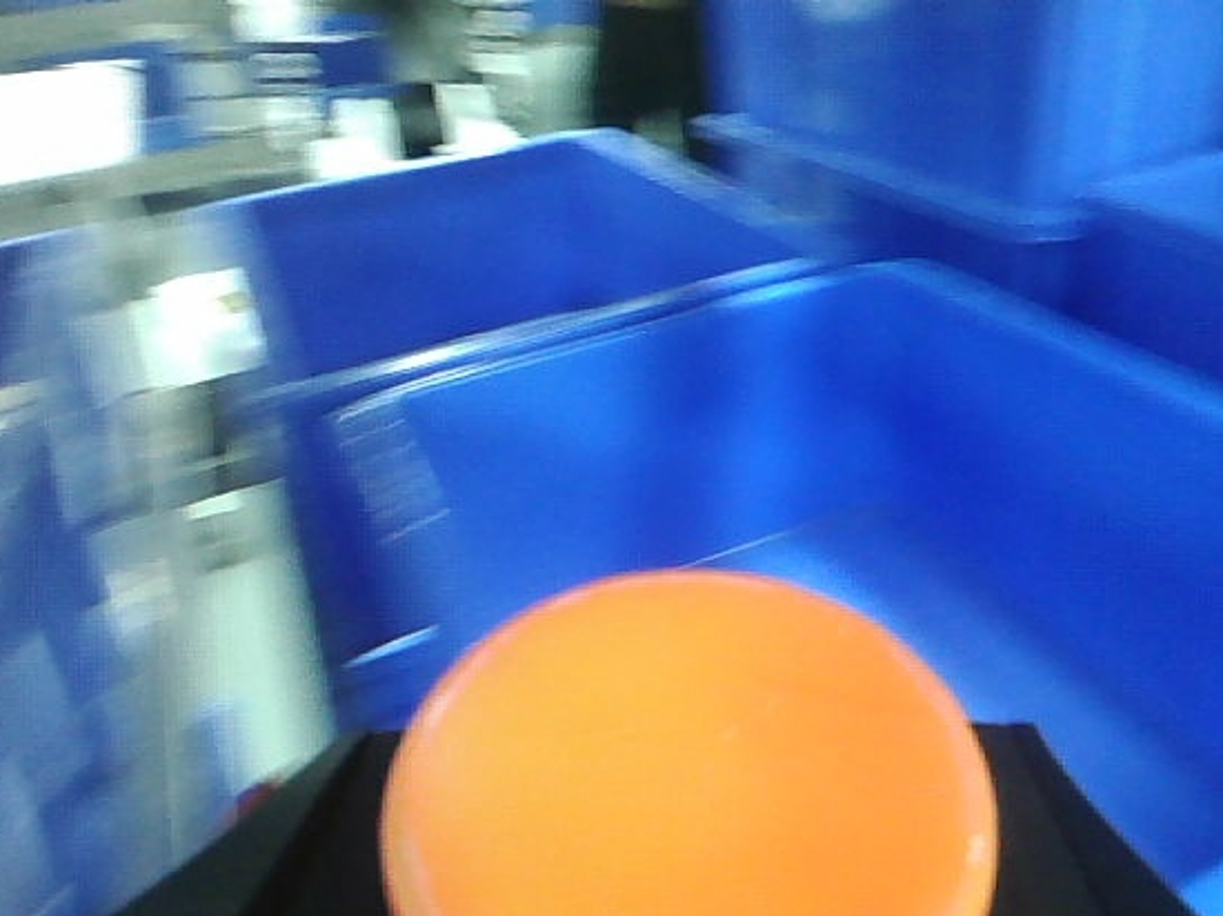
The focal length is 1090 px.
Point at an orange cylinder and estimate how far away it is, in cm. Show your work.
Location: (685, 781)
Opposite edges: (381, 819), (997, 819)
Apparent size = 997 − 381 = 616 px
Real size ≈ 4.7 cm
Depth = focal length × real size ÷ apparent size = 1090 × 4.7 ÷ 616 = 8.3 cm
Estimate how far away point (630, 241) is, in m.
0.917
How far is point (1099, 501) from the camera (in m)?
0.498
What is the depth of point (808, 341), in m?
0.629
